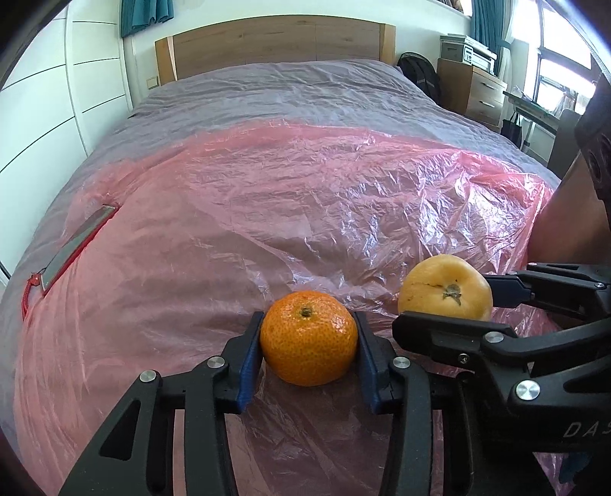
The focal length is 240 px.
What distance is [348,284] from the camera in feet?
0.47

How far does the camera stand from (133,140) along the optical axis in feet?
1.42

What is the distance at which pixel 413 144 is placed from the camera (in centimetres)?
26.8

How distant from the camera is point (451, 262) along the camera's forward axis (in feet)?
0.33

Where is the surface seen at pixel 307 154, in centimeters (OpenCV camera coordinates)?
(0.2, -11.2, 23.7)

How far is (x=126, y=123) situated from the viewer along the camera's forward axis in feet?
2.01

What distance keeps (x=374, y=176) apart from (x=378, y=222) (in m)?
0.06

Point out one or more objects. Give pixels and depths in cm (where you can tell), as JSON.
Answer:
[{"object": "pink plastic sheet", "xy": [306, 210], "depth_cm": 17.8}, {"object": "wooden dresser", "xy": [469, 87], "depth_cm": 99.6}, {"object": "grey bedcover", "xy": [298, 91], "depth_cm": 63.4}, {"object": "red cord", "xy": [25, 297]}, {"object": "small orange mandarin", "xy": [308, 338], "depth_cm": 8.7}, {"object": "wooden headboard", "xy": [275, 38]}]

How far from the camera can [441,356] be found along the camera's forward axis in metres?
0.07

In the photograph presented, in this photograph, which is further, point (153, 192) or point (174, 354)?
point (153, 192)

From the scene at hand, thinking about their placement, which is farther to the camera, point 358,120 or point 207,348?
point 358,120

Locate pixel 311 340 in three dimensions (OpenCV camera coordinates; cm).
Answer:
(0.2, 3.2, 8.7)

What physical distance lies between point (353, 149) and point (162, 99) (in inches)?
42.06

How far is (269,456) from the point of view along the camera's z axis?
84 mm

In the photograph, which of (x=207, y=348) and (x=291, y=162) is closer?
(x=207, y=348)

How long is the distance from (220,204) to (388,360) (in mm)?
165

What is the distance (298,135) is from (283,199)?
130mm

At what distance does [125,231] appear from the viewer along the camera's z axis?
0.17 metres
